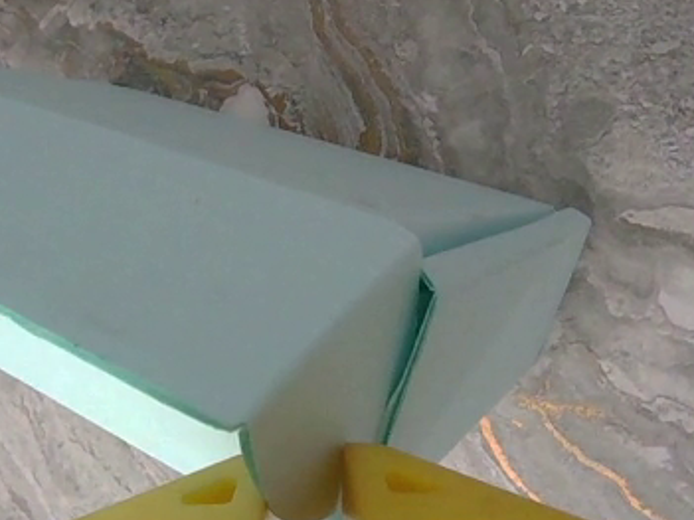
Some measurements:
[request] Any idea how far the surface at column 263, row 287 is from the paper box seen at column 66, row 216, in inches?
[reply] roughly 1.3 in
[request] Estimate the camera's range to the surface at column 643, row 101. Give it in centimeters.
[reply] 18.0 cm.
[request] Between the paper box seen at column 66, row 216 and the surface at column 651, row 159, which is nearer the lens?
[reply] The paper box seen at column 66, row 216 is in front.
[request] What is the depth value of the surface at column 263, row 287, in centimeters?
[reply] It's 9.1 cm away.
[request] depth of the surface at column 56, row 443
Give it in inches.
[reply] Depth: 10.7 in.
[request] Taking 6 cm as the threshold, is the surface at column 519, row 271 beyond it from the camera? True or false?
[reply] True
